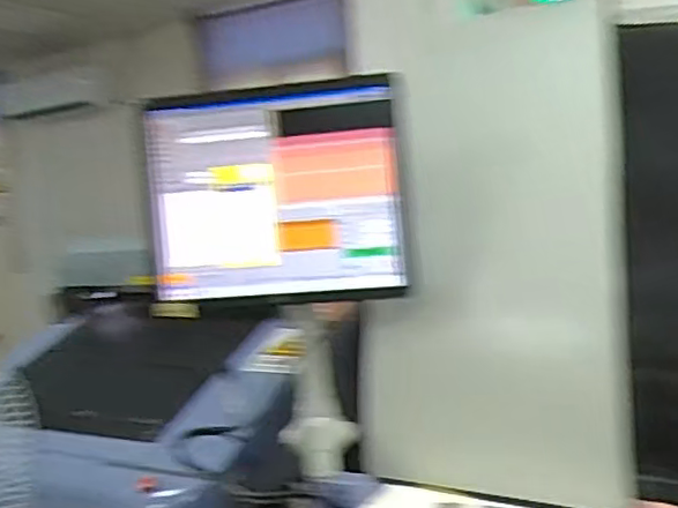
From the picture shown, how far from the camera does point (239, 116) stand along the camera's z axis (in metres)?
0.989

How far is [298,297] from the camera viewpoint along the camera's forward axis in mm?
1007

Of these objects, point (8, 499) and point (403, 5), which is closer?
point (8, 499)

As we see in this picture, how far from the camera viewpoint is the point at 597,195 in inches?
37.96

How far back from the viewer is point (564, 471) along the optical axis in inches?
37.32

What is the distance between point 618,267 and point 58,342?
1639 millimetres

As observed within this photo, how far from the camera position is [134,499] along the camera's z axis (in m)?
1.566

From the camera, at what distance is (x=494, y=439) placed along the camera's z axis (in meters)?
0.987

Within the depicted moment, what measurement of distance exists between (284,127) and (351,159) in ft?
0.339

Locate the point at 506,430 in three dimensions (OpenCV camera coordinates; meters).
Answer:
(0.233, 0.245, 0.983)

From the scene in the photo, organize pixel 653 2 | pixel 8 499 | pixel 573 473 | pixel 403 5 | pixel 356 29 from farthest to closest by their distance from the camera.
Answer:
pixel 356 29
pixel 403 5
pixel 653 2
pixel 8 499
pixel 573 473

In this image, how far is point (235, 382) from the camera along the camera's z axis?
1842mm

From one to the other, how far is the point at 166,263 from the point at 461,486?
20.79 inches

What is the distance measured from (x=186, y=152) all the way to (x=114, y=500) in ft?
2.954

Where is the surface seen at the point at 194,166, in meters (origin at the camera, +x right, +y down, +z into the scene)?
(-0.207, -0.125, 1.018)

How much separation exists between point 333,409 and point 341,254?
0.256 meters

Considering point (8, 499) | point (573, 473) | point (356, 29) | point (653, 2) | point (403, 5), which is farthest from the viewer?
point (356, 29)

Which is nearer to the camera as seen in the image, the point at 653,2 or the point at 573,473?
the point at 573,473

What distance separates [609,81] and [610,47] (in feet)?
0.298

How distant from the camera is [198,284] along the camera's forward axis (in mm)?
1027

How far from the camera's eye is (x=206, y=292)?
40.75 inches

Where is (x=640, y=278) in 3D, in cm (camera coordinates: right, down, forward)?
(66.7, 5.5, 156.1)

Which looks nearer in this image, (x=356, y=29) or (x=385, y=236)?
(x=385, y=236)
